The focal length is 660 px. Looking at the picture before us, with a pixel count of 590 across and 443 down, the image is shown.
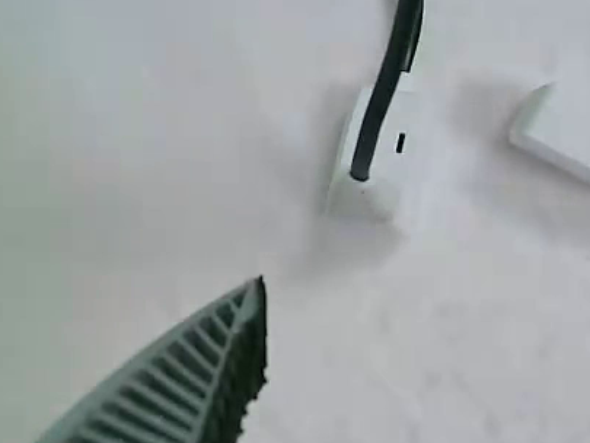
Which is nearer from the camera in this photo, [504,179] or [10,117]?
[504,179]

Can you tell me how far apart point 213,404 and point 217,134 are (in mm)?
166

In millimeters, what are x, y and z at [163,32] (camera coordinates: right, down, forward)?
(-51, -74, 254)

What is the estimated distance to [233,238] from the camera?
0.251 metres

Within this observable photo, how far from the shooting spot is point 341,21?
24.0 cm

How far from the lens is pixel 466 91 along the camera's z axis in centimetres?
23.2

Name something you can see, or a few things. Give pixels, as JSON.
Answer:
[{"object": "small white block", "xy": [379, 155]}]

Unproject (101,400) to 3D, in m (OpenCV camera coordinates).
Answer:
(-0.027, 0.025, 0.095)

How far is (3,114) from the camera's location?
0.883 feet

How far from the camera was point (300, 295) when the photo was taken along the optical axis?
24.6cm

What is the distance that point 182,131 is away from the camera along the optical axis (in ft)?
0.833

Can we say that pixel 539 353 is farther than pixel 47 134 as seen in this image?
No

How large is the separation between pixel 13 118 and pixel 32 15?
0.043 metres

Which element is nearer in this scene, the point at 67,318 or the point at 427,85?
the point at 427,85

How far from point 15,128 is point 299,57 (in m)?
0.120

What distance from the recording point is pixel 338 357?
24.4 centimetres

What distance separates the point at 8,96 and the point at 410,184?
16.6cm

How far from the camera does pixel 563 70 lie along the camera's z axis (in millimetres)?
225
